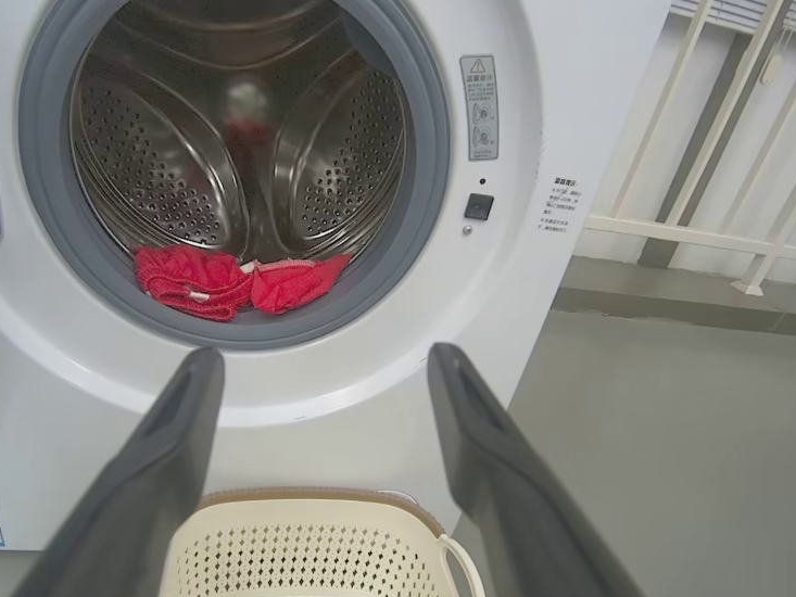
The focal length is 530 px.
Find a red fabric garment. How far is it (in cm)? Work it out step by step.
Position in the image: (196, 279)
Endpoints: (136, 269), (250, 293)
Size in the image = sqrt((250 - 136)^2 + (293 - 269)^2) = 116 px
True size: about 11.0 cm
Distance = focal length * true size / size in the image = 530 * 11.0 / 116 = 50.3 cm
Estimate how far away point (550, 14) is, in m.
0.370
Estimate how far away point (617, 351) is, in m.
1.189
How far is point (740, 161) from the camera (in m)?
1.338
